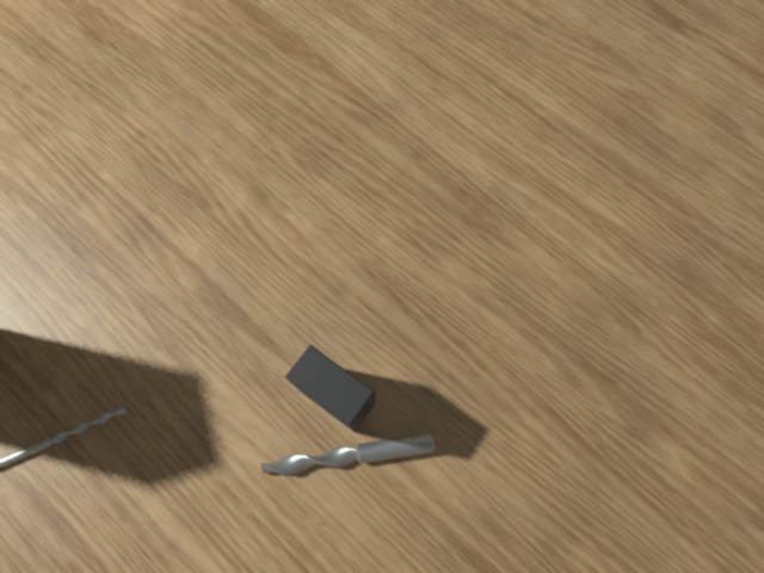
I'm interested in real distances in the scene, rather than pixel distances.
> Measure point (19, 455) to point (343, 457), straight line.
About 6.8 in.
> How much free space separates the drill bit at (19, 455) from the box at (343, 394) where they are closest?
About 3.7 in.
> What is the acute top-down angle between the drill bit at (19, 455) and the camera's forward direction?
About 65°.
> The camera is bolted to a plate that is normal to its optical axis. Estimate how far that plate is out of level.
About 18°.
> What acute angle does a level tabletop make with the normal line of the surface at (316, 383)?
About 90°.
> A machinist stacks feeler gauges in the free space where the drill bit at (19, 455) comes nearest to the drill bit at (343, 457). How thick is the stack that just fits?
About 3.2 in.
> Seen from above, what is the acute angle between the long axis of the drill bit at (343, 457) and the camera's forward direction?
About 81°.
